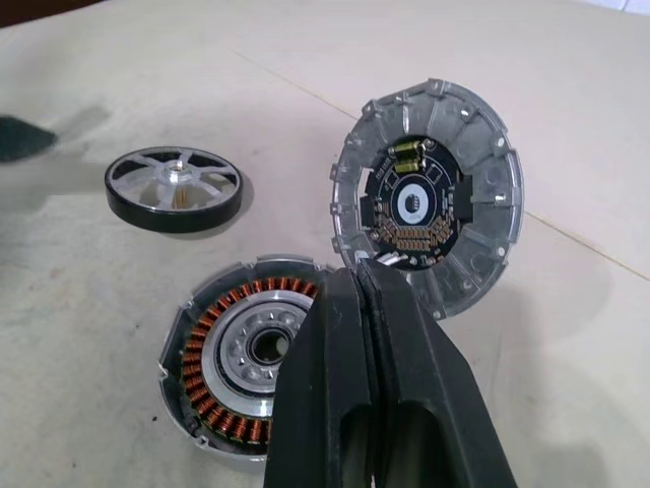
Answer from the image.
1. depth from camera for the housing @ [244, 356]
(in m)
around 0.164 metres
2. What's the depth of the lid @ [427, 198] in this frame? (in m)
around 0.152 metres
3. Checking: how far is the surface at [146, 339] from my camera right now? (in m)
around 0.201 metres
4. If you measured straight from the lid @ [427, 198] to the surface at [196, 202] with a ruler, what would you get? (in m)
around 0.152 metres
